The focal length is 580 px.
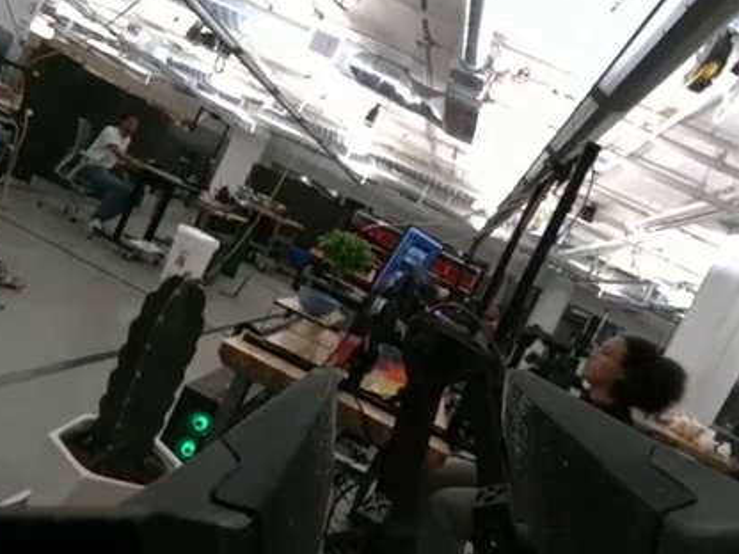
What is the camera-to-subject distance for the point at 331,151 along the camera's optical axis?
5790mm

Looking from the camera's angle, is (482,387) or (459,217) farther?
(459,217)

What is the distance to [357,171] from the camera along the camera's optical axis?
578.2cm

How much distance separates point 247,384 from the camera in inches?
78.04

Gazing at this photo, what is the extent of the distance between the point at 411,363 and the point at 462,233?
5051mm

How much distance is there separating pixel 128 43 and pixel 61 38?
654 mm

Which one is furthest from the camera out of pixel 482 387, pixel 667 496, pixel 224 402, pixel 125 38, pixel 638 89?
pixel 125 38

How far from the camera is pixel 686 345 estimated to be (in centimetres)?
454.3

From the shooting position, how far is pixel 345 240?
2544 mm

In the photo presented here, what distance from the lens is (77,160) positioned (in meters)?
5.789

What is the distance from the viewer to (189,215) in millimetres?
5970

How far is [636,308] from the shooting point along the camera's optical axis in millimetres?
5328

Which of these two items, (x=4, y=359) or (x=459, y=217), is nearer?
(x=4, y=359)

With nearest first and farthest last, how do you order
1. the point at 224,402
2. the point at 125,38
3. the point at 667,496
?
the point at 667,496, the point at 224,402, the point at 125,38

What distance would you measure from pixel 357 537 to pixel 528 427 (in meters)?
0.669

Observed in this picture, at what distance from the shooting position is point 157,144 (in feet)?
19.267

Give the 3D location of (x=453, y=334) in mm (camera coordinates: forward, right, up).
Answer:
(705, 104, -71)

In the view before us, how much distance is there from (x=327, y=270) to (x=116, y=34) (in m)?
4.474

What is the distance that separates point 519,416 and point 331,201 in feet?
19.138

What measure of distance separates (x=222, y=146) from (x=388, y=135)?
5.505ft

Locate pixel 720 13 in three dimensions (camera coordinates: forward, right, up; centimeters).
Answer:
(167.8, 102.5, 77.0)

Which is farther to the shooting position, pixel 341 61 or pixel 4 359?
pixel 341 61

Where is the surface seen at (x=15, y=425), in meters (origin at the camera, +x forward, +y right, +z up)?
(2.458, -1.531, -0.641)
